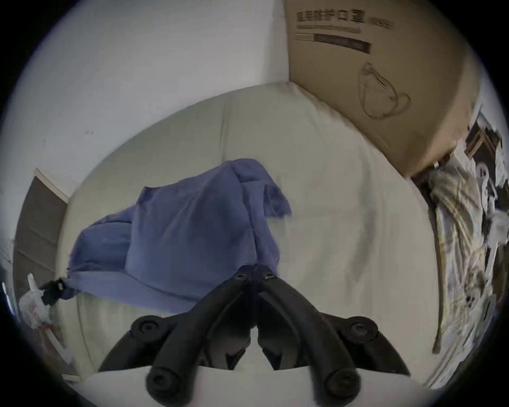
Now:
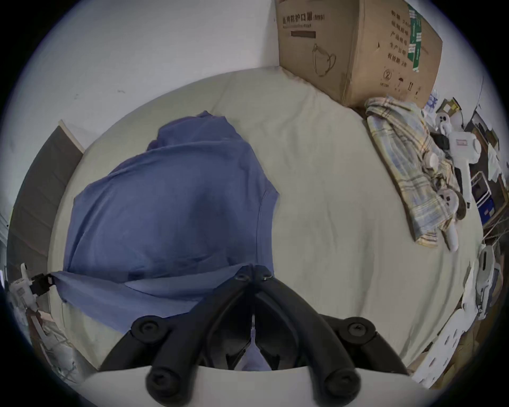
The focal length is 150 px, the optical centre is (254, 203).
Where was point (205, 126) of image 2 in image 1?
hidden
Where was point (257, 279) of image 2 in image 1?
on the gripper
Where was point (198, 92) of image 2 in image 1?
[183, 142]
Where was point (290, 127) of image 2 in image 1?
[362, 282]
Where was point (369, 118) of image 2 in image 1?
[438, 214]
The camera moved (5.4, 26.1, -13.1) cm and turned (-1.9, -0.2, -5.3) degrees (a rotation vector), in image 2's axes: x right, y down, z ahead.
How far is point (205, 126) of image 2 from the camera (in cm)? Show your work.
In image 1: hidden, so can't triangulate
Depth ~ 26.9 cm
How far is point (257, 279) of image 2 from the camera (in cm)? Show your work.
In image 1: it moves with the camera, so can't triangulate
Depth ~ 8.7 cm
